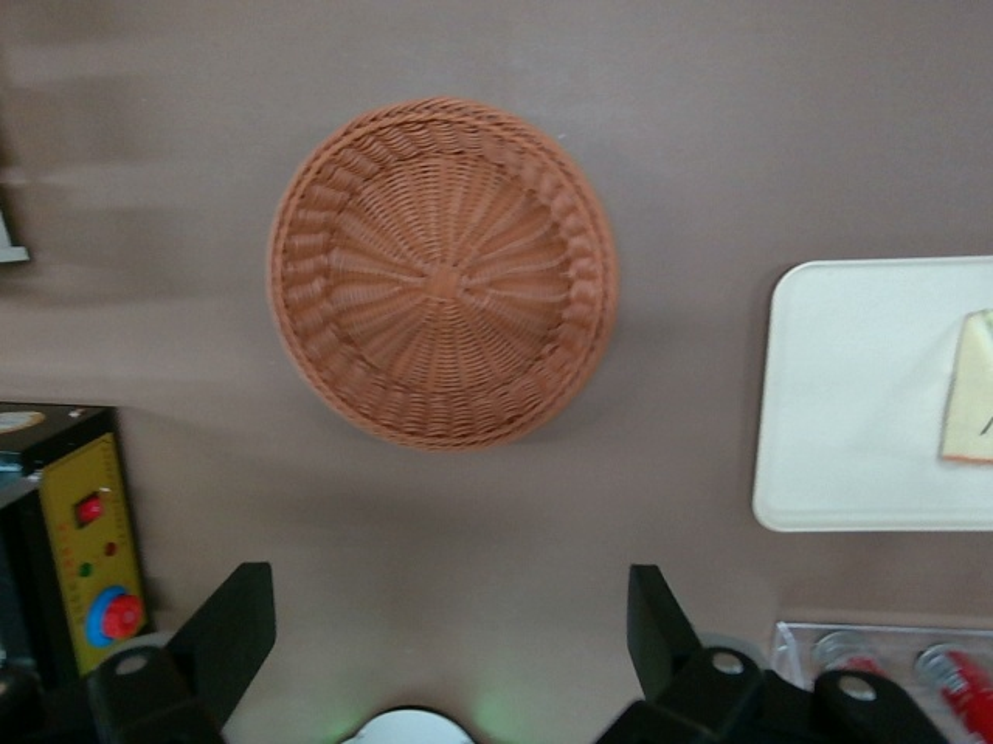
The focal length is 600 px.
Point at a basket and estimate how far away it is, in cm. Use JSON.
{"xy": [442, 273], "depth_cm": 54.1}
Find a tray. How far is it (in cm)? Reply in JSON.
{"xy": [869, 405], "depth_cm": 56.1}
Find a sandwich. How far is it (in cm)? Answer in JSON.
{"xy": [968, 389], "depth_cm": 55.1}
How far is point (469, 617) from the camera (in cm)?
65.9
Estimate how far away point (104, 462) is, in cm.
59.1
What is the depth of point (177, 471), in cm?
62.9
